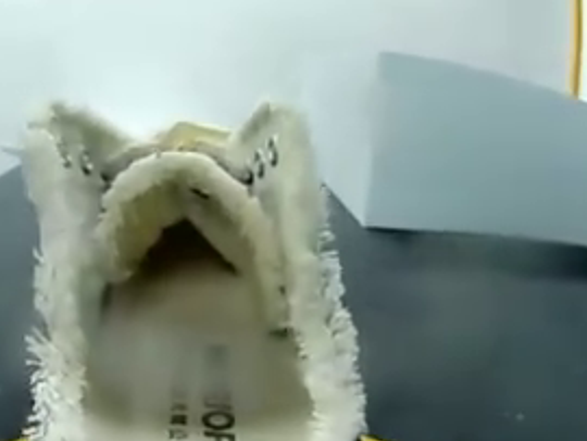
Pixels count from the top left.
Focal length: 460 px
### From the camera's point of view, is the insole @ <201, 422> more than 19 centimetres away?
No

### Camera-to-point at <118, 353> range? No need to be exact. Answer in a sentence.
The distance between the lens and the point at <118, 353> is 13 centimetres.

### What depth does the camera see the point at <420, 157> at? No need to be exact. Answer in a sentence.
The camera is separated from the point at <420, 157> by 36 centimetres.

